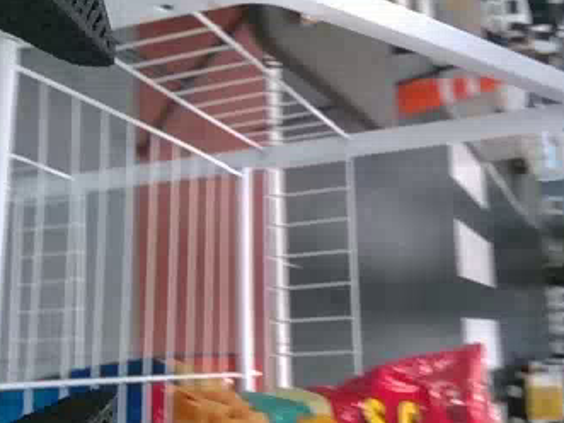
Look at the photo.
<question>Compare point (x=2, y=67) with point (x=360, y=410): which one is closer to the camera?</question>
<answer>point (x=2, y=67)</answer>
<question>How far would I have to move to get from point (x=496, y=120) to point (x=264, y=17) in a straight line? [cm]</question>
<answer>It's about 71.5 centimeters.</answer>
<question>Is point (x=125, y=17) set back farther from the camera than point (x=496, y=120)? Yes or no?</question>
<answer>No</answer>
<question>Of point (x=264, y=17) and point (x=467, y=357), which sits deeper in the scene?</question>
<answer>Point (x=264, y=17) is further away.</answer>
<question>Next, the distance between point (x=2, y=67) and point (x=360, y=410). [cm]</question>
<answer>Just about 29.7 centimeters.</answer>
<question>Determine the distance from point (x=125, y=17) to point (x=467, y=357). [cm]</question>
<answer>31.5 centimeters or so.</answer>
